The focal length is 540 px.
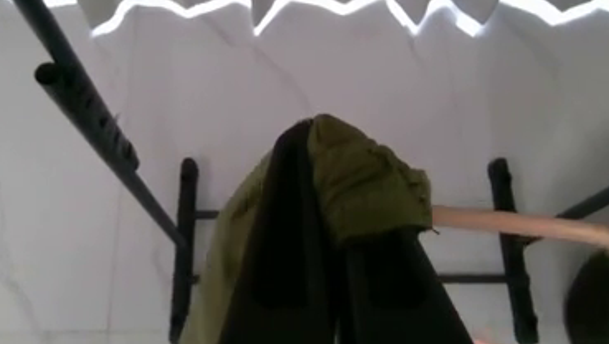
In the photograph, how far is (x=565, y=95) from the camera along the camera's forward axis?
134.8 centimetres

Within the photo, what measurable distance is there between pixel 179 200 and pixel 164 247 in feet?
0.358

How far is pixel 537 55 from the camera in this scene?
4.536 ft

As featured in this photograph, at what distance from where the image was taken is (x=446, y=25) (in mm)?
1399

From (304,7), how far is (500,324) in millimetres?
892

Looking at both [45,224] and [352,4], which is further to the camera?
[352,4]

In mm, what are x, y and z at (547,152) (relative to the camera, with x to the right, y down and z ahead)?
(577, -46, 1291)

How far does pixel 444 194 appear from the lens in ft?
4.076

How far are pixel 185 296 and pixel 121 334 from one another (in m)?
0.162

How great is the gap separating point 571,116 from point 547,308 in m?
0.475

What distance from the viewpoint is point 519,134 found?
1305mm

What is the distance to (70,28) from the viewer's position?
1.326 metres

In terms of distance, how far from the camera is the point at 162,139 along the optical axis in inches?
49.22

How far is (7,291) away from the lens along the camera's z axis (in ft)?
3.652

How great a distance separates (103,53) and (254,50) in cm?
39.0

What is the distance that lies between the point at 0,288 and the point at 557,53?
57.01 inches

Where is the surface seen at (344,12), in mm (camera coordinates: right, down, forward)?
(105, -420, 1389)

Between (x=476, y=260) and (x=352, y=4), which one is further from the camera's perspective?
(x=352, y=4)

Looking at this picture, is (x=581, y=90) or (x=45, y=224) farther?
(x=581, y=90)

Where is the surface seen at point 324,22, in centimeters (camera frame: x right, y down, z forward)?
(5.3, -39.2, 138.1)

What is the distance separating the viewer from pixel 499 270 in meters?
1.188
